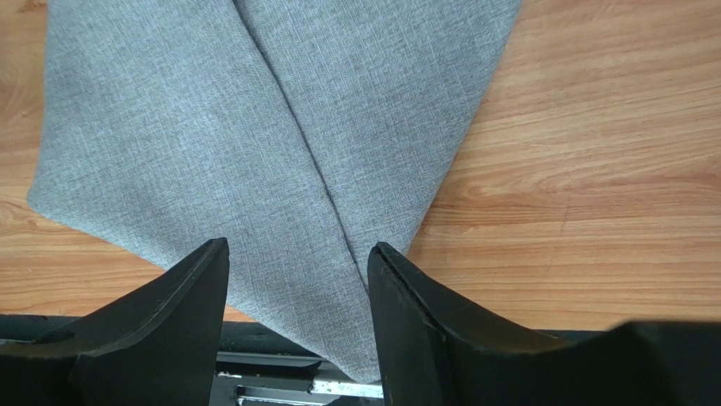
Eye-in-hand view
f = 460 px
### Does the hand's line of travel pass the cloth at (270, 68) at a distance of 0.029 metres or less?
Yes

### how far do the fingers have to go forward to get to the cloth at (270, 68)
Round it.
Around 0.10 metres

